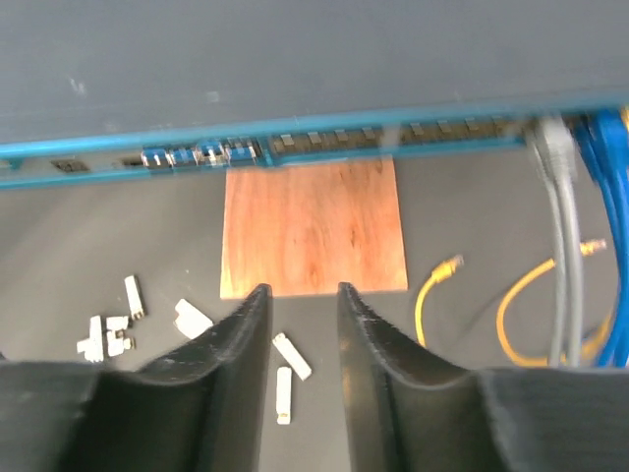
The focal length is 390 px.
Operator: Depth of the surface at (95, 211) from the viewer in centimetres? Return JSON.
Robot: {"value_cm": 53.1}
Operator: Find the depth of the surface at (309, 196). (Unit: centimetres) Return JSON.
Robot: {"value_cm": 49.5}
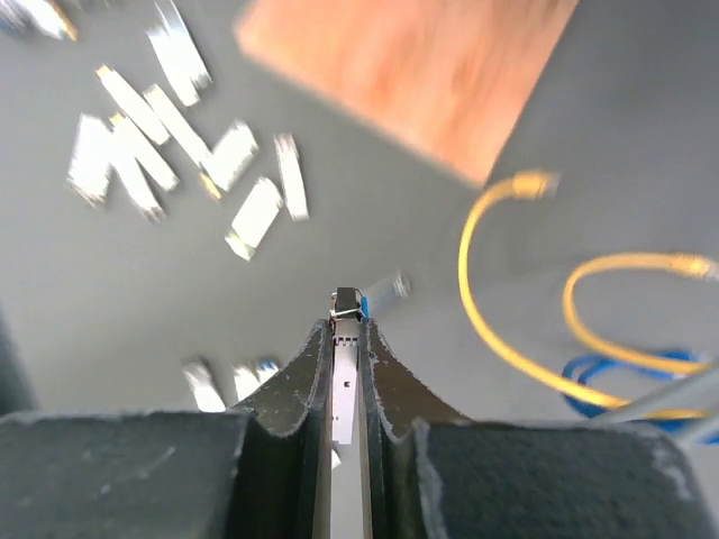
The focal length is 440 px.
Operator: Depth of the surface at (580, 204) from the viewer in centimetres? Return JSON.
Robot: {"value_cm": 38.3}
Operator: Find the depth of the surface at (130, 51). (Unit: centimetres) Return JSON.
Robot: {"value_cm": 33.3}
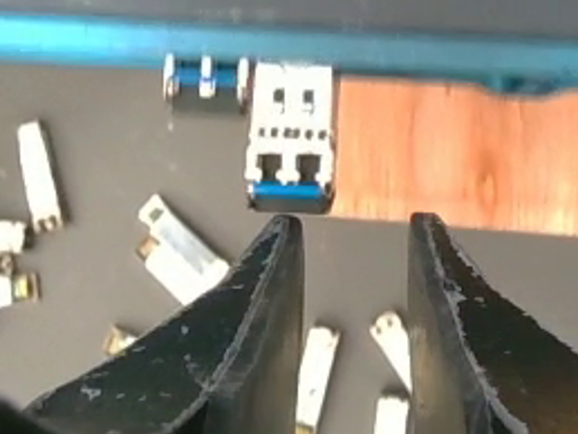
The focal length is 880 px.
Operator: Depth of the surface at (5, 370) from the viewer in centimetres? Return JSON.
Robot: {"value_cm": 46.8}
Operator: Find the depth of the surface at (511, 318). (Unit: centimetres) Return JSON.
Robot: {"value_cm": 10.2}
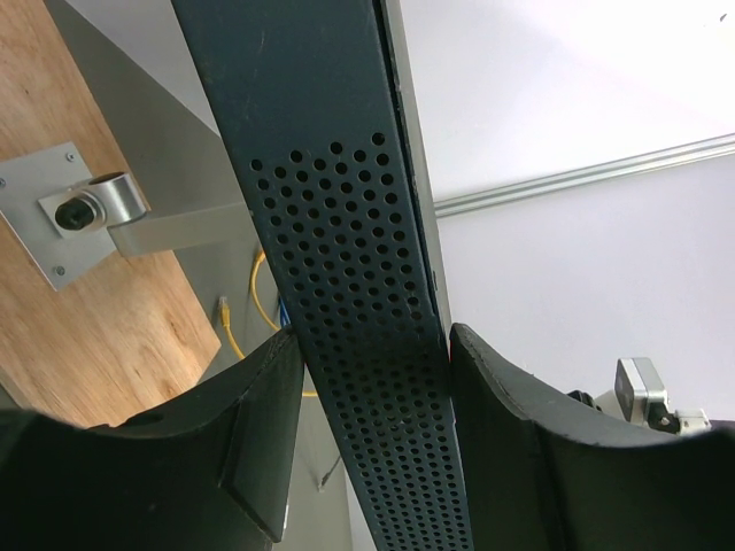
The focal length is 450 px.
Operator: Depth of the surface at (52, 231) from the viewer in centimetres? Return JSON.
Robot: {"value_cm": 35.6}
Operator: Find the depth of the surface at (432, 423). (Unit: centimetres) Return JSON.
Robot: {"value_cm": 14.3}
